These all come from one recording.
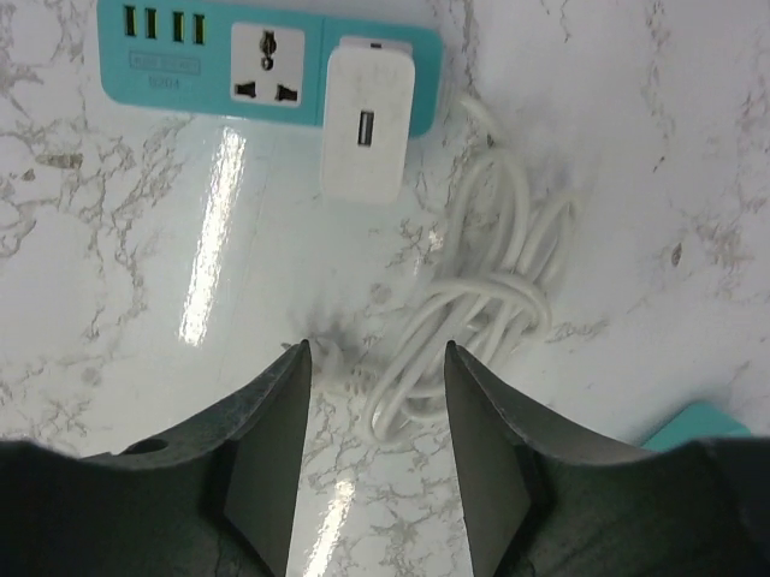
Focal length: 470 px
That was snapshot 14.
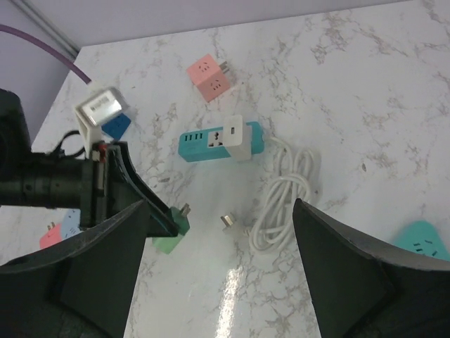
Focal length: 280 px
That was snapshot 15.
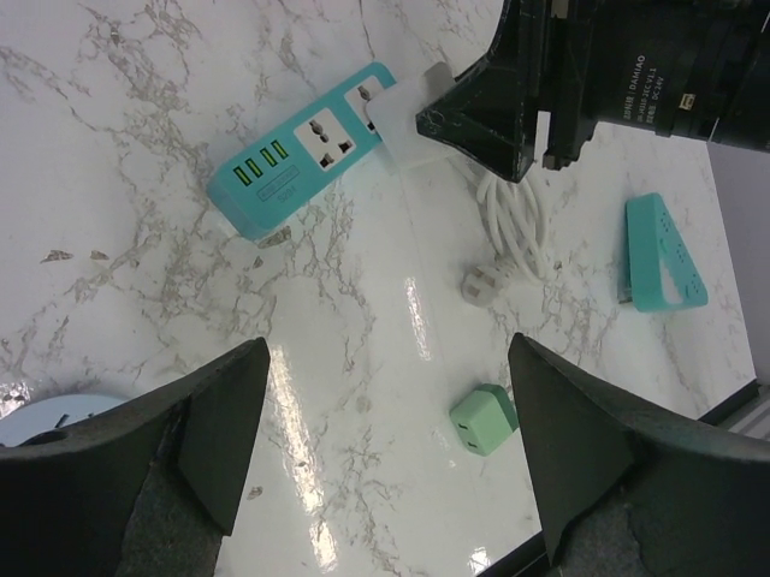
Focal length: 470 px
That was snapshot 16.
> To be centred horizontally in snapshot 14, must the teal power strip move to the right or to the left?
right
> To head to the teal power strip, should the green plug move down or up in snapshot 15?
up
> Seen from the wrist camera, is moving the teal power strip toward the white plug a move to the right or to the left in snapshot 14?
right
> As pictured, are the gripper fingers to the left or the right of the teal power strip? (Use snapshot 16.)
right
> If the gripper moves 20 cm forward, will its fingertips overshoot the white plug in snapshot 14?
Yep.
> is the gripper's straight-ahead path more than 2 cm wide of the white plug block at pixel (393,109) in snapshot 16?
Yep.
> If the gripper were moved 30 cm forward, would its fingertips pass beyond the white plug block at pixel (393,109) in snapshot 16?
Yep.
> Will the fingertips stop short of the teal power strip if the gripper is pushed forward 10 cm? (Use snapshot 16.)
Yep.
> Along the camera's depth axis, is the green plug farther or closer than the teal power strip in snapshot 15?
closer
